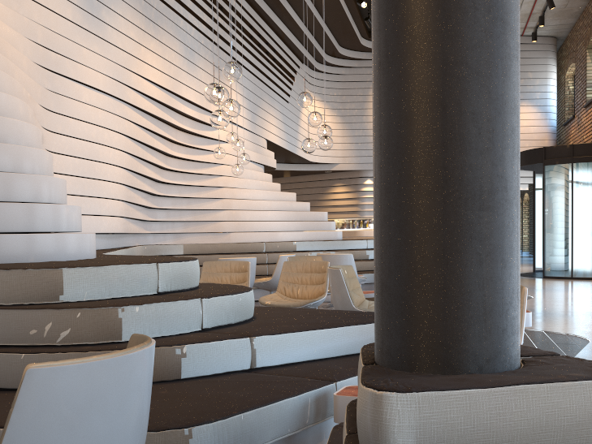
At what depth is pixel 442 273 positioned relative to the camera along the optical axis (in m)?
1.73

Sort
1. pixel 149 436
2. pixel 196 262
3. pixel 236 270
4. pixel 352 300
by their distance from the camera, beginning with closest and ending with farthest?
pixel 149 436 → pixel 196 262 → pixel 352 300 → pixel 236 270

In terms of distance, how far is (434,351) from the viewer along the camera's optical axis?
1.73 meters

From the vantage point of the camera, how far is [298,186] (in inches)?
831

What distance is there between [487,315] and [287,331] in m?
2.03

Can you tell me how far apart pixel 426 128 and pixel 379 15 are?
33 cm

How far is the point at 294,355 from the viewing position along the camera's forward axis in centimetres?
366

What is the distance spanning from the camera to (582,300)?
1050cm

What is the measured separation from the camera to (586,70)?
1689 cm

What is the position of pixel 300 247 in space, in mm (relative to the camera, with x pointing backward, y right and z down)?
(-12187, 68, 433)

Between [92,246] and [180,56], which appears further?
[180,56]

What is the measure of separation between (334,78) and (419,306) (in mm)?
17918

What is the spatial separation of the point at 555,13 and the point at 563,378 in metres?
17.5

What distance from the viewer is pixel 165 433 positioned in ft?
8.13

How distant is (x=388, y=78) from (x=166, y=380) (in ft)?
6.49

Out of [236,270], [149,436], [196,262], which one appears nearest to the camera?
[149,436]

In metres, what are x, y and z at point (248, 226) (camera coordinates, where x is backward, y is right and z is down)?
(-11.79, -0.79, 0.07)

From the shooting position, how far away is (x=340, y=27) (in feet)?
55.1

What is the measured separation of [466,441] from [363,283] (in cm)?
962

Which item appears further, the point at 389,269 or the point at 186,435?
the point at 186,435

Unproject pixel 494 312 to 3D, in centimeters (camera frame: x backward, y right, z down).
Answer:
(-174, 48, 22)

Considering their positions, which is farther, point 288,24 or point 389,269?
point 288,24

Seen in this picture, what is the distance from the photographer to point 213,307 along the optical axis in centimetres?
373
